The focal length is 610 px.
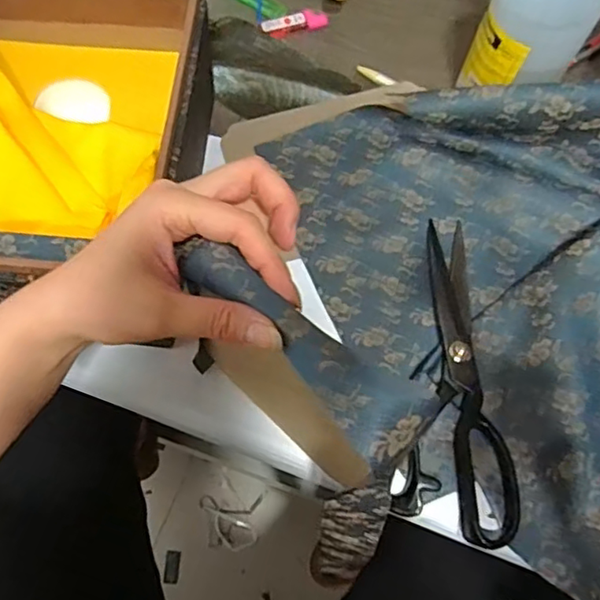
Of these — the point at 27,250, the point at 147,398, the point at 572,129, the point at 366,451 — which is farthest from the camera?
the point at 572,129

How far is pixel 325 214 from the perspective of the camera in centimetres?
52.8

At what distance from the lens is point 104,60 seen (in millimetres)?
503

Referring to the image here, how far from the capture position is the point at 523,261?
0.527m

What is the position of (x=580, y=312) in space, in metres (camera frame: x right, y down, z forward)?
(0.203, 0.009, 0.483)

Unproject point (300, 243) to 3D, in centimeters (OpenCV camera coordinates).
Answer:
(-0.3, -4.8, 51.6)

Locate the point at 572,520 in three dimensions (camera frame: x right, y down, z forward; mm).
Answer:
(182, 151, 446)

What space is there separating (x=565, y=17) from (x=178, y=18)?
289 mm

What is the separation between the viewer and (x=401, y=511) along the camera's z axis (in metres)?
0.433

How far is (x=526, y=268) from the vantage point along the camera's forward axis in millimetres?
524

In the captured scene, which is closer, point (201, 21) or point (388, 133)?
point (201, 21)

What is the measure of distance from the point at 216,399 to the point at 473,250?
9.64 inches

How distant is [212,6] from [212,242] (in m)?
0.427

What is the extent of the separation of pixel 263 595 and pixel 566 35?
0.937m

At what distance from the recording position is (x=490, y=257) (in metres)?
0.527

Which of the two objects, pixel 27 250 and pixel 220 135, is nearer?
pixel 27 250

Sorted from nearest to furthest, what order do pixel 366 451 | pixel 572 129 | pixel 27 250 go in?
pixel 366 451 → pixel 27 250 → pixel 572 129

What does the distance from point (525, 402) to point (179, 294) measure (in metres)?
0.304

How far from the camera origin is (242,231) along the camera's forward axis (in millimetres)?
282

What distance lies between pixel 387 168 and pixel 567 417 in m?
0.243

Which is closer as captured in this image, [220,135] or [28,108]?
[28,108]

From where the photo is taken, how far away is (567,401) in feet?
1.542

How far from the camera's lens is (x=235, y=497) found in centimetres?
111.0
